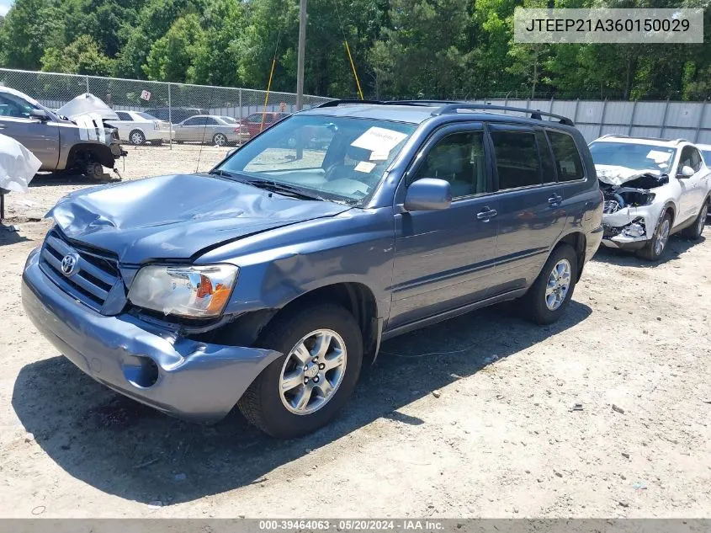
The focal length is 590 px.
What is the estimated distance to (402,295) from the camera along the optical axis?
386cm

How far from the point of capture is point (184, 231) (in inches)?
121

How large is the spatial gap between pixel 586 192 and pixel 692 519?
3.35 m

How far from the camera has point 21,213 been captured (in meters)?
8.79

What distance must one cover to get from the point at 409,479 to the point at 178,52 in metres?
59.8

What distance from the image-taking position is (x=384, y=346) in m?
4.95

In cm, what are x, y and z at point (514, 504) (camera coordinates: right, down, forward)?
(82, 123, 305)

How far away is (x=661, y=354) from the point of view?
5.29m

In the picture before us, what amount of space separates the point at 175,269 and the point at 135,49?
69.2 metres

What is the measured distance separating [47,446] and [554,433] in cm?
299

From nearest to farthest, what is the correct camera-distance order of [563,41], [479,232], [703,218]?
[479,232], [703,218], [563,41]

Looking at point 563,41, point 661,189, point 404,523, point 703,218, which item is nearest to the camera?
point 404,523

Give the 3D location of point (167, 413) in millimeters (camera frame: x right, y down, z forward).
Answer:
(-919, 721, 2898)

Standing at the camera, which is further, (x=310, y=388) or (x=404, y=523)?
(x=310, y=388)

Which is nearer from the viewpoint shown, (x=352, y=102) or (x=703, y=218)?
(x=352, y=102)

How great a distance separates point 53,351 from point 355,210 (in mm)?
2476

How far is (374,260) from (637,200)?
667 centimetres

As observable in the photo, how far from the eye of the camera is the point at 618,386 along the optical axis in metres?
4.54

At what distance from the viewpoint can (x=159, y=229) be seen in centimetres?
314

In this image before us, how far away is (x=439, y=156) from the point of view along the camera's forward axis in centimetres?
417

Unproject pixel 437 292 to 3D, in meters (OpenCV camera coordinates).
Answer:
(0.58, 0.18, 4.16)

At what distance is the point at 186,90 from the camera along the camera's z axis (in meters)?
24.5

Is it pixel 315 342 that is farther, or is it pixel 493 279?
pixel 493 279
